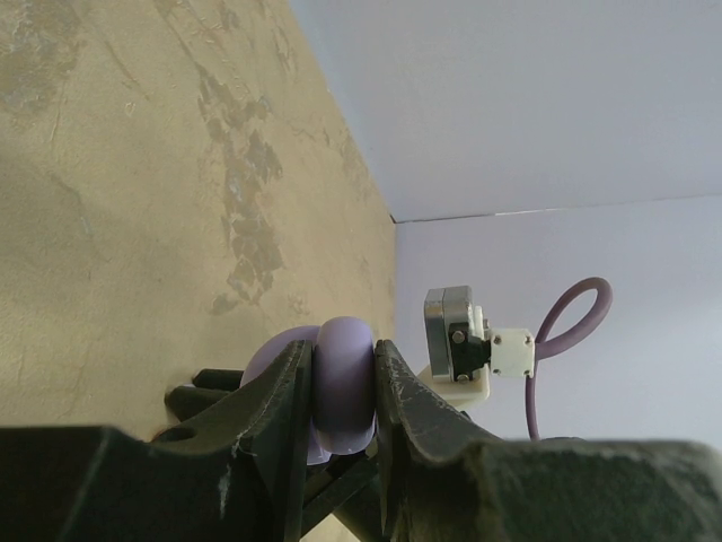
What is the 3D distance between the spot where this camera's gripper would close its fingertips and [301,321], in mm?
298

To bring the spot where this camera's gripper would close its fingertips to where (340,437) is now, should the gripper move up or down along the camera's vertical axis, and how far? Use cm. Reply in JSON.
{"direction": "down", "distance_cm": 2.2}

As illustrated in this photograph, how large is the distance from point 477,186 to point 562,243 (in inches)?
8.32

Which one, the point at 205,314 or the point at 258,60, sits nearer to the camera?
the point at 205,314

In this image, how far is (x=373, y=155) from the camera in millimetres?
741

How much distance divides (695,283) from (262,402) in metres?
0.933

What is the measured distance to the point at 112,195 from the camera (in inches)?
8.67

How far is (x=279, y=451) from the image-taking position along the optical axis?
8.5cm

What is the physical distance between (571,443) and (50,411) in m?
0.215

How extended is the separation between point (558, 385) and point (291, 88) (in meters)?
0.662

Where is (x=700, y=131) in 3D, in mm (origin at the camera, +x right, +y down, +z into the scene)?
(516, -222, 672)

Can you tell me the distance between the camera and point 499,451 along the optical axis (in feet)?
0.108

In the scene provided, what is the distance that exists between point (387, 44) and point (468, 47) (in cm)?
10.1

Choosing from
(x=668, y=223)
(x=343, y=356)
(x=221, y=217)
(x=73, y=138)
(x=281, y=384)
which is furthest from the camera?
(x=668, y=223)

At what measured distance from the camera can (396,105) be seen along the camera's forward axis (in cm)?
63.6

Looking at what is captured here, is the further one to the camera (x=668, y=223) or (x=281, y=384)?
(x=668, y=223)

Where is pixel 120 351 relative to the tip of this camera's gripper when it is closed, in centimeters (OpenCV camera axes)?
(-11.6, 1.4, 7.1)

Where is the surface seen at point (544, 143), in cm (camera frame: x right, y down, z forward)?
(28.9, -21.3, 71.0)

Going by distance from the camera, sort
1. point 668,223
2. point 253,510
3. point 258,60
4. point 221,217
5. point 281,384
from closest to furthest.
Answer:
point 253,510 → point 281,384 → point 221,217 → point 258,60 → point 668,223

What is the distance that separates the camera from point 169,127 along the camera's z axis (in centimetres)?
26.5

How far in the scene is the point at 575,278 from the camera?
84.2 cm

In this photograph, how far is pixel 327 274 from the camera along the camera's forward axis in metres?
0.518

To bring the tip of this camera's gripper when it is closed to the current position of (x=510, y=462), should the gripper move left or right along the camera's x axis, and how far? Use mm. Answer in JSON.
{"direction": "right", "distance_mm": 19}

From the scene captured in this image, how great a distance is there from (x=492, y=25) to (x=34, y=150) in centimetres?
49.6

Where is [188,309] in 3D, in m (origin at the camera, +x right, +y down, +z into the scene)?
(-0.111, 0.022, 0.273)

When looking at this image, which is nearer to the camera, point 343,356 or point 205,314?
point 343,356

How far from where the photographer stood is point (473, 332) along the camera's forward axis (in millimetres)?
198
